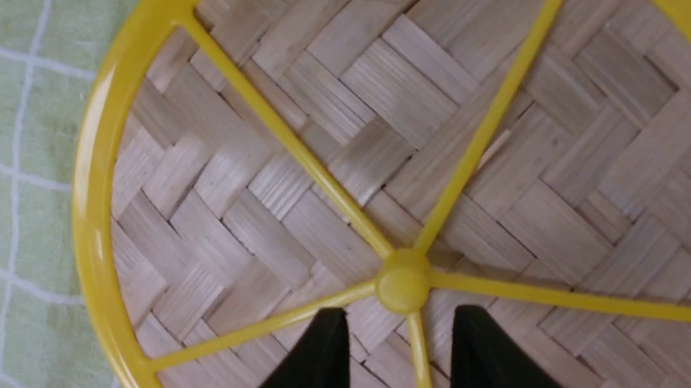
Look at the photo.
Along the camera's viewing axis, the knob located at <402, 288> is 15.5 cm out.
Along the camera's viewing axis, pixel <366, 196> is 16.5 cm out.
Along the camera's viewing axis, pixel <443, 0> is 16.1 cm out.
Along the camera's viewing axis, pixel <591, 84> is 15.7 cm out.
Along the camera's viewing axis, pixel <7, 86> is 20.8 cm out.
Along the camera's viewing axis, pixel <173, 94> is 17.9 cm out.
